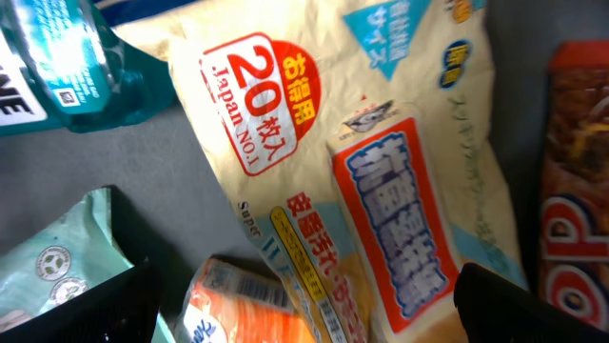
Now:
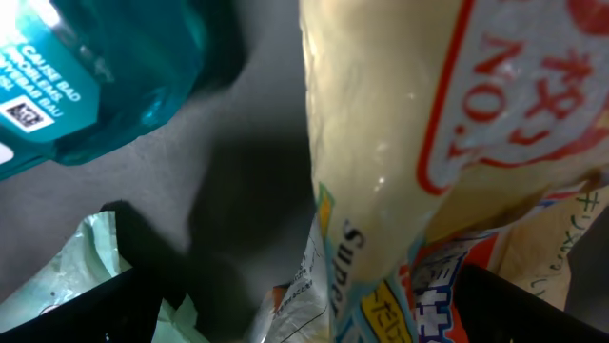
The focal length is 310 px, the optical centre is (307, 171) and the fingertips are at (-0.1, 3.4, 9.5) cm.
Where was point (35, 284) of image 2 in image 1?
[45, 232]
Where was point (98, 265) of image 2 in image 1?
[92, 222]
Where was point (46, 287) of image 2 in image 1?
[52, 233]
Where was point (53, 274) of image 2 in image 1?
[59, 225]
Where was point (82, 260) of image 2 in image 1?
[81, 218]
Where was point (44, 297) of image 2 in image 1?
[48, 240]
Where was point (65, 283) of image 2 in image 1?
[66, 232]
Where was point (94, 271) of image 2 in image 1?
[89, 226]
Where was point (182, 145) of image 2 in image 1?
[148, 142]
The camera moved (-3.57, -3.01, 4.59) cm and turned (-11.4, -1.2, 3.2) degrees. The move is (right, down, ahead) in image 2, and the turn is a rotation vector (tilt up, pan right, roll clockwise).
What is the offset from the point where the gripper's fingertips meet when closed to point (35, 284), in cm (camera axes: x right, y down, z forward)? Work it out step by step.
Same point in image 1: (45, 232)
Lens distortion: small
Without the rotation = (45, 232) rotated by (11.4, 1.2, -3.2) degrees = (64, 183)
Disparity in y = 183 - 284 = -101 px
Pixels from centre = 183 - 171 = 12 px
Depth = (focal length * move down - pixels from centre * move ahead) / disparity = (310 * (-3.01) - 12 * 4.59) / (-101) = (-933.1 - 55.08) / (-101) = -988.18 / (-101) = 9.8 cm
Right of the camera = (x - centre x) * depth / focal length = (35 - 307) * 9.8 / 310 = -8.6 cm
Down from the camera = (y - centre y) * depth / focal length = (284 - 171) * 9.8 / 310 = 3.6 cm
Offset = (right, down, depth) - fingertips = (-8.6, 3.6, 9.8) - (-0.1, 3.4, 9.5) = (-8.5, 0.2, 0.3) cm
Between the fingers? no
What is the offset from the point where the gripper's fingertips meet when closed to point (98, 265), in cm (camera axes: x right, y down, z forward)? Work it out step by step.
Same point in image 1: (92, 222)
Lens distortion: small
Without the rotation = (92, 222) rotated by (11.4, 1.2, -3.2) degrees = (106, 171)
Disparity in y = 171 - 265 = -94 px
Pixels from centre = 171 - 171 = 0 px
Depth = (focal length * move down - pixels from centre * move ahead) / disparity = (310 * (-3.01) - 0 * 4.59) / (-94) = (-933.1 - 0) / (-94) = -933.1 / (-94) = 9.9 cm
Right of the camera = (x - centre x) * depth / focal length = (98 - 307) * 9.9 / 310 = -6.7 cm
Down from the camera = (y - centre y) * depth / focal length = (265 - 171) * 9.9 / 310 = 3.0 cm
Offset = (right, down, depth) - fingertips = (-6.7, 3.0, 9.9) - (-0.1, 3.4, 9.5) = (-6.6, -0.4, 0.4) cm
Between the fingers? no
